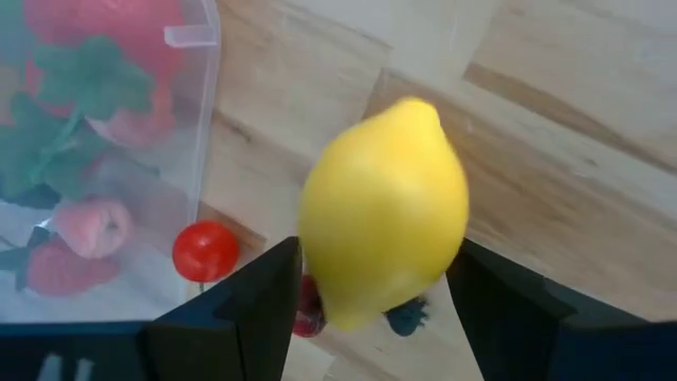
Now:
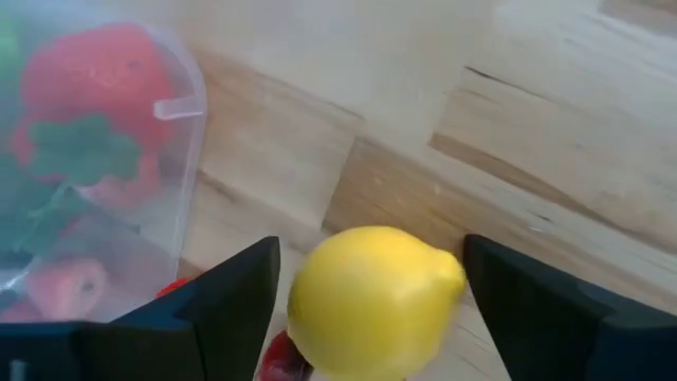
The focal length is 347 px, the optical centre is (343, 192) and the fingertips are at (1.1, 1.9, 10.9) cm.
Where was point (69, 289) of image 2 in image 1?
[95, 228]
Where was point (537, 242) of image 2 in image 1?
[579, 188]
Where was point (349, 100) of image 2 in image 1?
[376, 28]
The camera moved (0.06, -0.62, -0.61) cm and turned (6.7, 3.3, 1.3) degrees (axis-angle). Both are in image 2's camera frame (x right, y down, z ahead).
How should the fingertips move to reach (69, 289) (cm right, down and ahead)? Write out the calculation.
In image 1: (95, 228)
Lens distortion: small, but the parallax is too slight for a reliable depth
Depth by eye ≈ 17.4 cm
Right of the camera ≈ -14.0 cm
Down from the camera ≈ 4.9 cm
From the fingertips = (right, down, depth) − fingertips = (-14.0, 4.9, 17.4) − (1.1, 1.9, 10.9) = (-15.1, 3.0, 6.5) cm
Between the fingers? no
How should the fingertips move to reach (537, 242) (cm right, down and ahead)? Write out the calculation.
In image 1: (579, 188)
Lens distortion: small
Corrected for the turn = (579, 188) rotated by (-6.7, -3.3, -1.3) degrees = (552, 223)
Disparity in y = 223 − 242 = -19 px
Pixels from centre = 223 − 192 = 31 px
Depth = (focal length × move down − pixels from centre × move ahead) ÷ disparity = (347 × (-0.62) − 31 × (-0.61)) ÷ (-19) = (-215.14 − (-18.91)) ÷ (-19) = -196.23 ÷ (-19) = 10.3 cm
Right of the camera = (x − centre x) × depth ÷ focal length = (537 − 343) × 10.3 ÷ 347 = 5.8 cm
Down from the camera = (y − centre y) × depth ÷ focal length = (242 − 192) × 10.3 ÷ 347 = 1.5 cm
From the fingertips = (right, down, depth) − fingertips = (5.8, 1.5, 10.3) − (1.1, 1.9, 10.9) = (4.7, -0.4, -0.6) cm
Between the fingers? maybe
